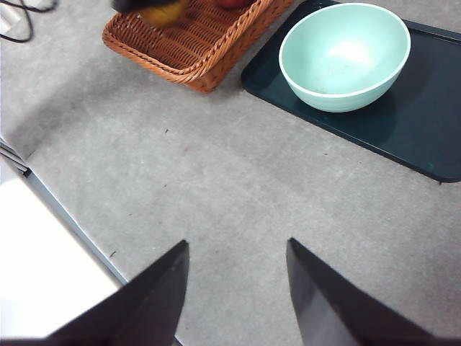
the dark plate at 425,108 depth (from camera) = 12.7 in
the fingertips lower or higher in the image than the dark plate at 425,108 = lower
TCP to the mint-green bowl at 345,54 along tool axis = 11.2 in
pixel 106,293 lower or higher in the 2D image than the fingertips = lower
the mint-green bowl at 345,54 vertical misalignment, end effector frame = up 2.5 in
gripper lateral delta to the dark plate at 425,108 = right 7.3 in
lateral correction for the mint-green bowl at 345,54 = right
